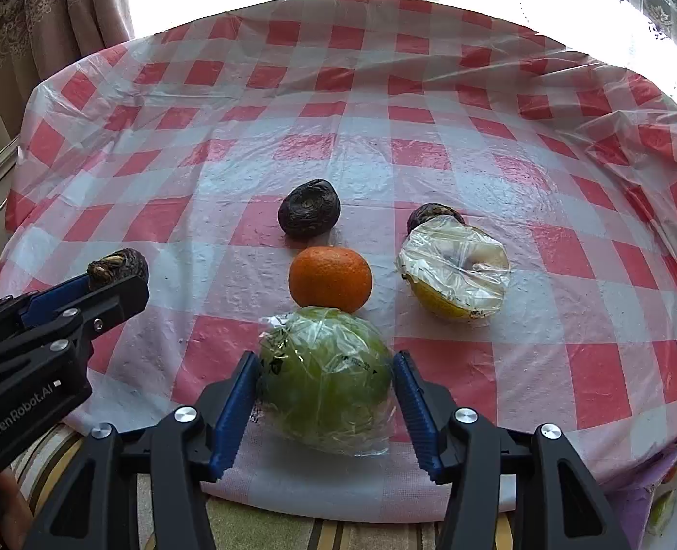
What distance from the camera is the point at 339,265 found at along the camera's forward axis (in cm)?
14.1

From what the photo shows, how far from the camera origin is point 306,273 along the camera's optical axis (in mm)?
143

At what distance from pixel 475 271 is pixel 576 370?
3.71 inches

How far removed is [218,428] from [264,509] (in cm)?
7.0

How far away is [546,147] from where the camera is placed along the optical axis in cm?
30.4

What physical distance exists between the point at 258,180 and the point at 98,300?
0.175m

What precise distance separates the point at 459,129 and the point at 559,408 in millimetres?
312

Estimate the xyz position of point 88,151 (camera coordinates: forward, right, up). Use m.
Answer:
(0.309, -0.381, 0.196)

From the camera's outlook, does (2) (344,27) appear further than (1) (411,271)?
Yes

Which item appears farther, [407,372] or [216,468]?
[407,372]

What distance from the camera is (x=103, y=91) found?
30.5 centimetres

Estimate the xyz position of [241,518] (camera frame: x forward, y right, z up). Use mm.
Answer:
(94, -42, -108)

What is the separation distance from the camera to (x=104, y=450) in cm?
4.9

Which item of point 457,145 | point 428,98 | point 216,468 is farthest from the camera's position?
point 428,98

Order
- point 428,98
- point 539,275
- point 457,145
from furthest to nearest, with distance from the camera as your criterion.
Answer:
point 428,98, point 457,145, point 539,275

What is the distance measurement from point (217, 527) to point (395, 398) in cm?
10.0

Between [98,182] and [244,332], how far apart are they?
0.322 meters

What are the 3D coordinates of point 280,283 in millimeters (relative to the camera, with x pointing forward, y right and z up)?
(175, -34, -5)

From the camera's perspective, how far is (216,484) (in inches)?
4.10

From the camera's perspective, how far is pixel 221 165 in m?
0.263

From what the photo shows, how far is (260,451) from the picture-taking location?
11.6 cm

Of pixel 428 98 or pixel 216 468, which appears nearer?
pixel 216 468

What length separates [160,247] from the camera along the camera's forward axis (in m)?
0.198
